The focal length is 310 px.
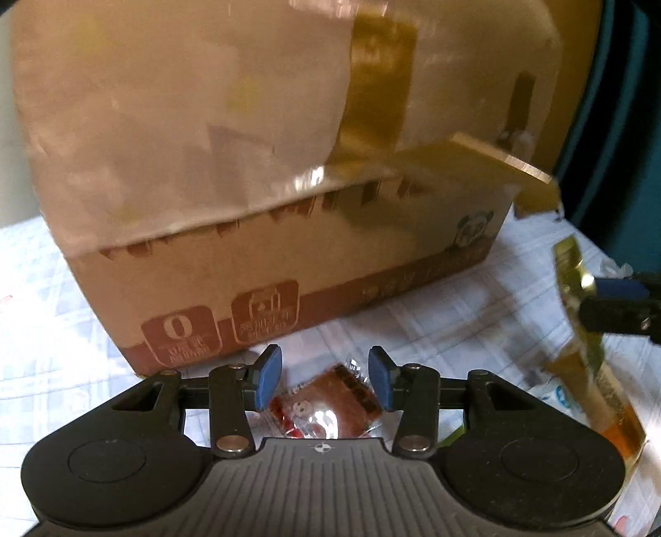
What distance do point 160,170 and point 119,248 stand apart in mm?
30

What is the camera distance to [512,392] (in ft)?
0.25

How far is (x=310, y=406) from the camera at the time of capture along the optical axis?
149 mm

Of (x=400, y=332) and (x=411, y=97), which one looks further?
(x=400, y=332)

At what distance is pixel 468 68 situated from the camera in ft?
0.32

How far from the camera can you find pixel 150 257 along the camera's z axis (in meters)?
0.09

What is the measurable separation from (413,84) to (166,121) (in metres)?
0.09

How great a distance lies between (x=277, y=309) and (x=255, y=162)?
7.8 centimetres

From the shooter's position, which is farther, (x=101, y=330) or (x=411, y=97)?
(x=101, y=330)

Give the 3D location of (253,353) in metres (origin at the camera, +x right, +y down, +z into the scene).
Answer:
(-0.041, 0.044, 0.166)

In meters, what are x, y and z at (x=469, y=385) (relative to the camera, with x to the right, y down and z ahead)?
(0.045, 0.034, 0.085)

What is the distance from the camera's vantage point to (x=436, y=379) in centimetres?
8.9

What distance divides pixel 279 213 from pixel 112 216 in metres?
0.06

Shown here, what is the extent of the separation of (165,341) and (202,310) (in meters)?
0.03

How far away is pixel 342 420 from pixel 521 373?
0.14 meters

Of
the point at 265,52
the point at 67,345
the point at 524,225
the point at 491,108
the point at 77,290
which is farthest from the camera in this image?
the point at 524,225

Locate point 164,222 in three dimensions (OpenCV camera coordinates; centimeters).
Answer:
(-5.1, -1.7, 8.7)

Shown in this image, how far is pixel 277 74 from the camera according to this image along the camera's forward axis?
73 mm

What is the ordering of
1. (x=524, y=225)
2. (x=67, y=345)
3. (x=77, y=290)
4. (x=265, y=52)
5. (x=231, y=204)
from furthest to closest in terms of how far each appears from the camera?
1. (x=524, y=225)
2. (x=77, y=290)
3. (x=67, y=345)
4. (x=231, y=204)
5. (x=265, y=52)

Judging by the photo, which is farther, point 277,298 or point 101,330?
point 101,330

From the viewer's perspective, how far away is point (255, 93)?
0.243ft

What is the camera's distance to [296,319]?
16.3 centimetres

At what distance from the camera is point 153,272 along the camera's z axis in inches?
3.84
